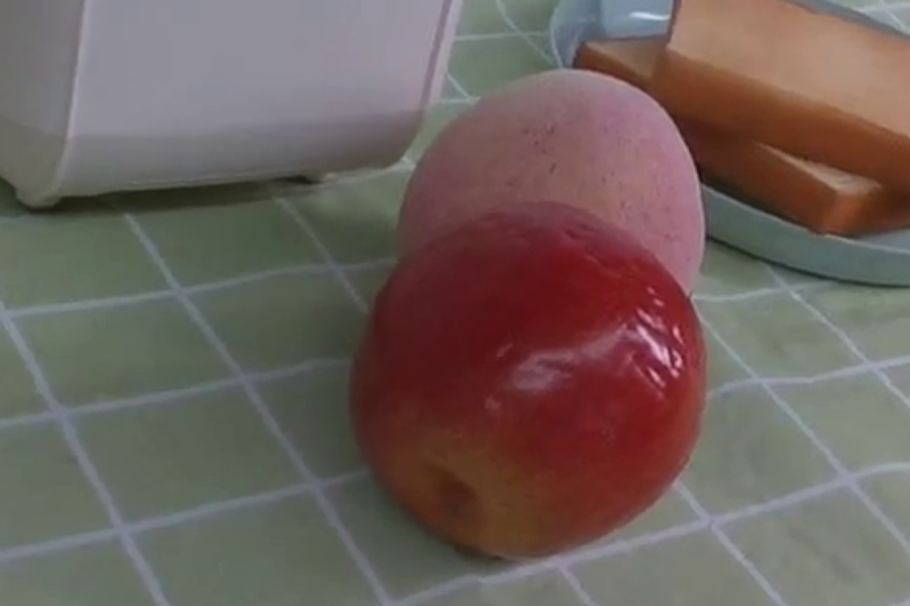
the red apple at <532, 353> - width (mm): 77
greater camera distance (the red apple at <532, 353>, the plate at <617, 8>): plate
